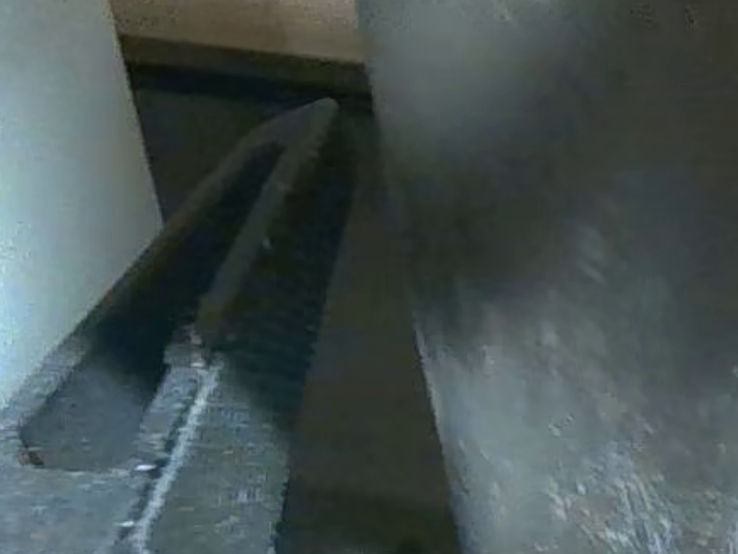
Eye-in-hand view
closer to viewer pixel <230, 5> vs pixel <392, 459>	pixel <392, 459>
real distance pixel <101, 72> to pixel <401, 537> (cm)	7
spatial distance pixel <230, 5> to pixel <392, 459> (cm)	12
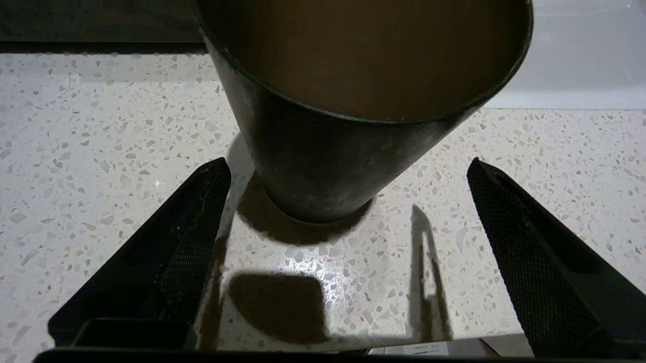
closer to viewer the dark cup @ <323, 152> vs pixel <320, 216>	dark cup @ <323, 152>
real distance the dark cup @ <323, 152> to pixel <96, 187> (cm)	14
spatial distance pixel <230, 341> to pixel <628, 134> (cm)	27
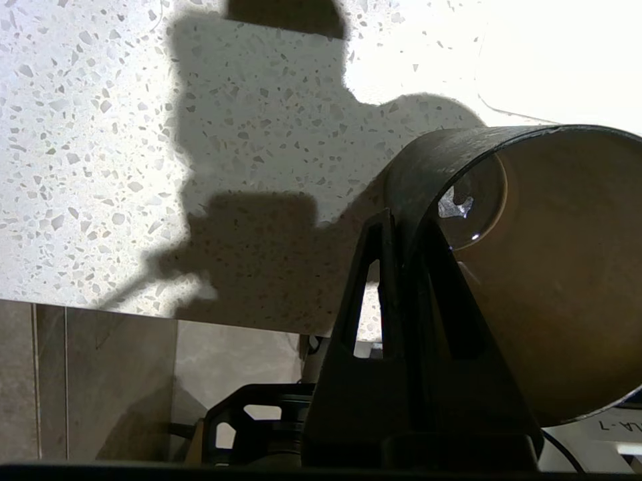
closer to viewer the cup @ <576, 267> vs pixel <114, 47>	cup @ <576, 267>
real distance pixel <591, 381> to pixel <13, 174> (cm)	24
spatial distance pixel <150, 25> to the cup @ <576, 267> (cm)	19
